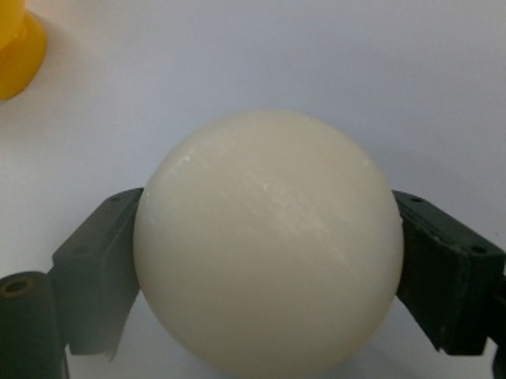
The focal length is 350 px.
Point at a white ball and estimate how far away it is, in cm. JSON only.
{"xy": [268, 225], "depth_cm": 7.0}
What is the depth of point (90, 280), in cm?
6.6
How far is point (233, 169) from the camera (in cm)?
7.3
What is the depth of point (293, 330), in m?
0.070
